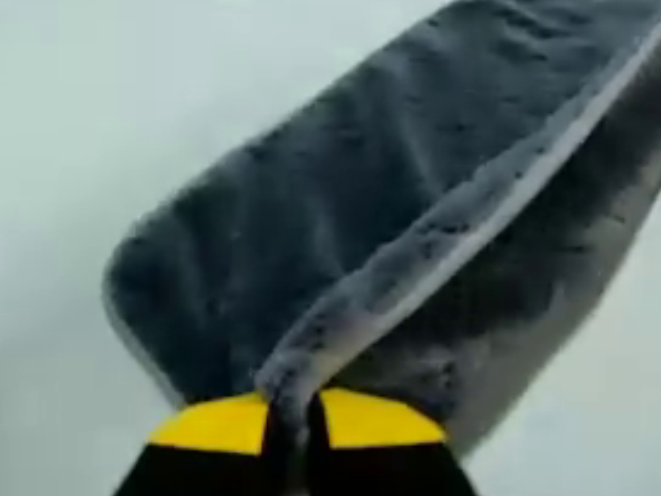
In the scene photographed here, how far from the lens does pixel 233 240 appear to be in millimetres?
274

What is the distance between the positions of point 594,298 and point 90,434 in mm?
266

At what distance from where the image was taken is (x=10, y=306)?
0.924ft

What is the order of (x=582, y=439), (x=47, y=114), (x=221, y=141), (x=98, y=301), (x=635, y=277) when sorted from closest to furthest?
(x=582, y=439)
(x=635, y=277)
(x=98, y=301)
(x=221, y=141)
(x=47, y=114)

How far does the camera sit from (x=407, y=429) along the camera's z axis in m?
0.094

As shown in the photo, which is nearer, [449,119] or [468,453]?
[468,453]

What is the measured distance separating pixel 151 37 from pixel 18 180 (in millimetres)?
184

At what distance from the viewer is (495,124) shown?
292mm

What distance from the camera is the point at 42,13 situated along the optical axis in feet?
1.645

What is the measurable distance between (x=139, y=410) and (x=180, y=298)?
6.4 centimetres

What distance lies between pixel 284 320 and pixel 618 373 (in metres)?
0.168

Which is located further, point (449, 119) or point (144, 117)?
point (144, 117)

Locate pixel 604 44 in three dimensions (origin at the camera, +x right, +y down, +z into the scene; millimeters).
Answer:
(210, -144, 321)

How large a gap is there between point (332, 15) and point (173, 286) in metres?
0.269

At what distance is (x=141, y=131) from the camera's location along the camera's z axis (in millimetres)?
351

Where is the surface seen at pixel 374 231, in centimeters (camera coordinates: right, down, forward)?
(2.2, -0.9, 26.2)

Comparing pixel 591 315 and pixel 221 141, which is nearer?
pixel 591 315

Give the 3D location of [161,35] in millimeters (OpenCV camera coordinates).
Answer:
(-158, -193, 421)

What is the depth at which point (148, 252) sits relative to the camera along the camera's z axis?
10.93 inches

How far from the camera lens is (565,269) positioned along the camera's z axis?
0.219 meters

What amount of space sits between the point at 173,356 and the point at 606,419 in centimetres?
21.4

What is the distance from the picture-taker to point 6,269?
0.298m

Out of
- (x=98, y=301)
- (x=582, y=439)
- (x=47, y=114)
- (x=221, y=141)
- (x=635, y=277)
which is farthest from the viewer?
(x=47, y=114)
